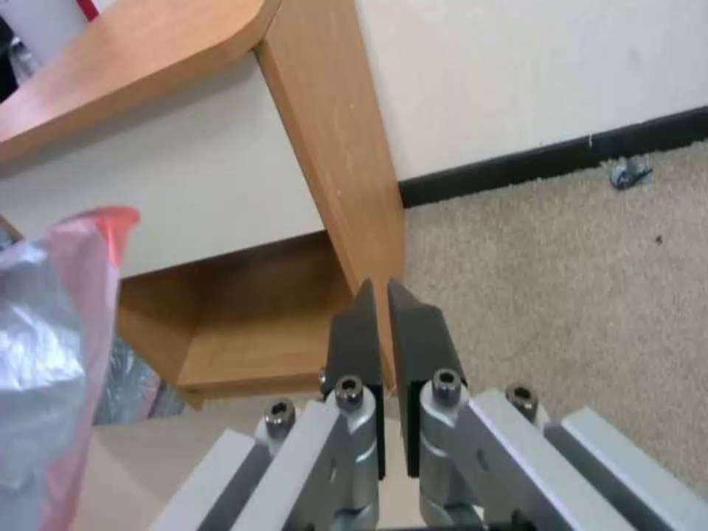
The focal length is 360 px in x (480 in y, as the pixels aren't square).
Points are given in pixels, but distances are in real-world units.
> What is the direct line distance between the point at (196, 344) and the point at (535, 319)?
596 mm
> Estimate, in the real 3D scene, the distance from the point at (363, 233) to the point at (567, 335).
320 mm
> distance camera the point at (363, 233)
480 mm
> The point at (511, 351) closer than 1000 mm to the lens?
yes
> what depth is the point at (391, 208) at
658 mm
